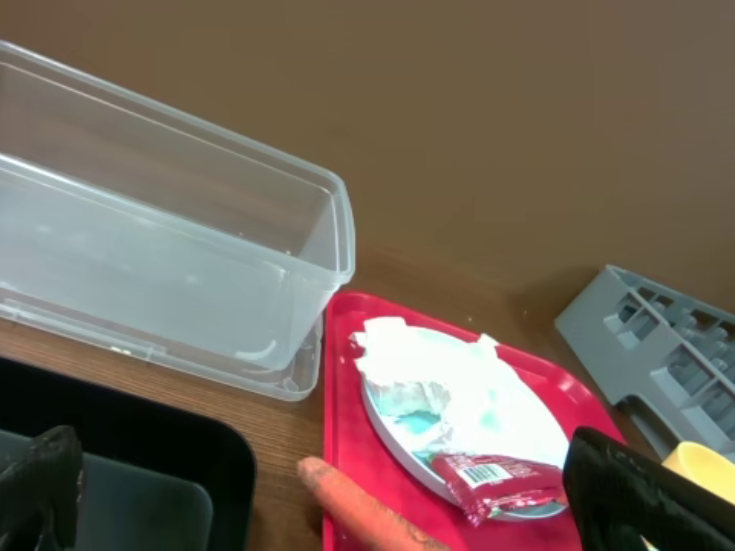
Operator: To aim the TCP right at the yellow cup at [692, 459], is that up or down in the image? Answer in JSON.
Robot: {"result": "down"}
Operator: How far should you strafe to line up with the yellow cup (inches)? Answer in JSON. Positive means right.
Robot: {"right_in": 9.7}
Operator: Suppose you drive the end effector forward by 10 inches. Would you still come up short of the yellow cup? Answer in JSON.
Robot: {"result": false}
